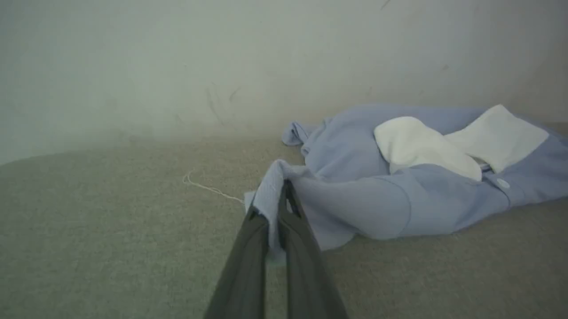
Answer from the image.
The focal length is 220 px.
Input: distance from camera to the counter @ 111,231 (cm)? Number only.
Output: 17.9
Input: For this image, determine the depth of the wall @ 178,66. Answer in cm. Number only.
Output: 29.8
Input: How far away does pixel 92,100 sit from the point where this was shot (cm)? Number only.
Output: 31.9
